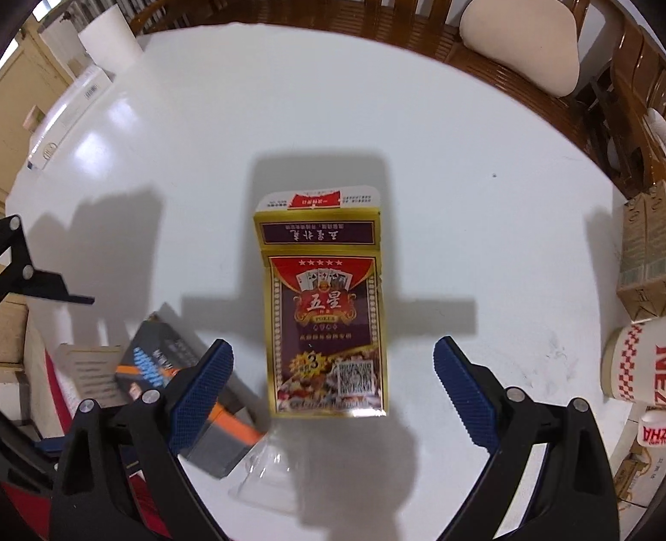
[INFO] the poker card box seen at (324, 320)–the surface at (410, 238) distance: 72 millimeters
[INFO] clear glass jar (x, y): Not in frame
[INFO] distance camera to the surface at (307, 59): 197 millimeters
